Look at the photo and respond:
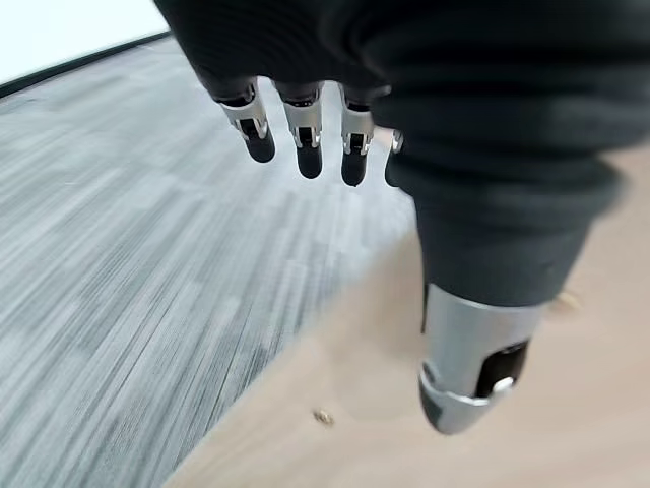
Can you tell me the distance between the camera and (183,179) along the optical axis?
3.436 feet

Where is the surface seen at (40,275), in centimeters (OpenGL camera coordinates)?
(-62.6, -2.6, -67.9)

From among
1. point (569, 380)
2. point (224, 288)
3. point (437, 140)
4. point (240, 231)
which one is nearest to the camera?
point (437, 140)

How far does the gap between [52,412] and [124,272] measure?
32.2cm

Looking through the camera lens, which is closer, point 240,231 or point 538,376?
point 538,376

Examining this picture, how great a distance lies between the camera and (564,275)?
0.063m

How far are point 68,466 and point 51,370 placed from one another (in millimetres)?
174

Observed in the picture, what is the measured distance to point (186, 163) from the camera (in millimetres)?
1103

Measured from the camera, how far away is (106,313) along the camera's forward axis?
2.281 feet

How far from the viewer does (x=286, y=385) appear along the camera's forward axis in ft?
0.389

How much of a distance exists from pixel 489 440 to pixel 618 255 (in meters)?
0.079

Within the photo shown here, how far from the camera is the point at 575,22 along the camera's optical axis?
41 millimetres

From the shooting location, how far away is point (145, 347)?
0.691 metres

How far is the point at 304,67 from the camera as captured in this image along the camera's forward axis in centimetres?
7.7

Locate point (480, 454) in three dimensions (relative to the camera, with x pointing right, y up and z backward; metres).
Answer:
(0.051, -0.066, -0.110)

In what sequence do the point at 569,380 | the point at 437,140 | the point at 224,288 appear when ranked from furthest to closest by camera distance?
the point at 224,288, the point at 569,380, the point at 437,140

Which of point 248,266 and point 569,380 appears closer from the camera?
point 569,380

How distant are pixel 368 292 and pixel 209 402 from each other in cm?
70.6

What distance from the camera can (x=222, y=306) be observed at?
839 millimetres

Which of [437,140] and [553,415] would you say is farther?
[553,415]

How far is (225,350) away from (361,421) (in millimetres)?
726

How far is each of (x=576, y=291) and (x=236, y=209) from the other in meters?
1.073

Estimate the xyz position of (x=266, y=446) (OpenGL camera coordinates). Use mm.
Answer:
(-28, -79, -136)
